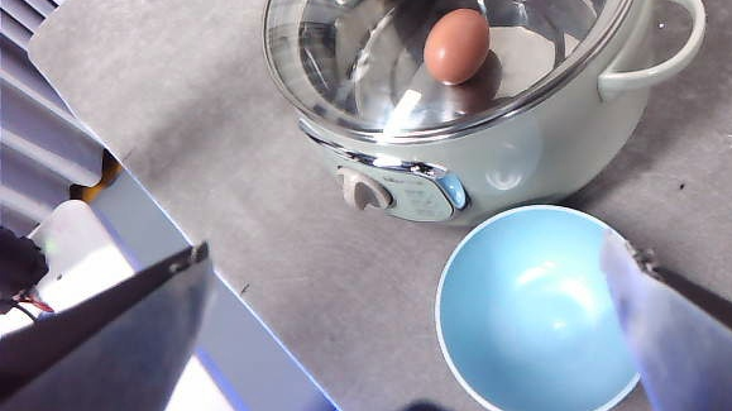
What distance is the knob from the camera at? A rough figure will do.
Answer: 36 cm
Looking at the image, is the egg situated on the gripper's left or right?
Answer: Right
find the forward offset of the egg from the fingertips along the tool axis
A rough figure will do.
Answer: 30 cm
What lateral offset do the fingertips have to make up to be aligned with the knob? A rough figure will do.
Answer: 3 cm left
